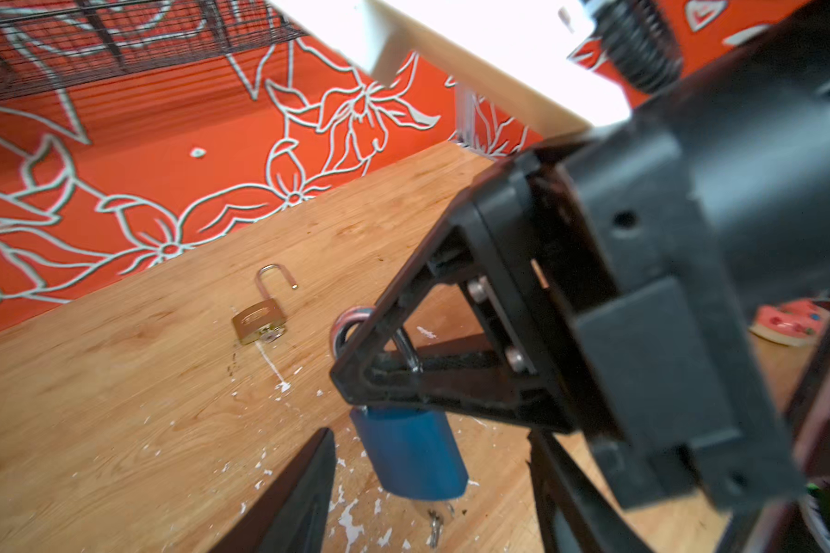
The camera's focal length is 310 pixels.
Operator here: in the gripper camera, should I jog up or down to aim at the blue padlock at <410, 455>? Answer in a sentence.
Answer:
Pointing the TCP at the blue padlock at <410, 455> means moving it in the image down.
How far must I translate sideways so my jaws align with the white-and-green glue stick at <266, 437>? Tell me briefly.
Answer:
I don't see a white-and-green glue stick.
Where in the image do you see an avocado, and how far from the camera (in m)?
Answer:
This photo doesn't show any avocado.
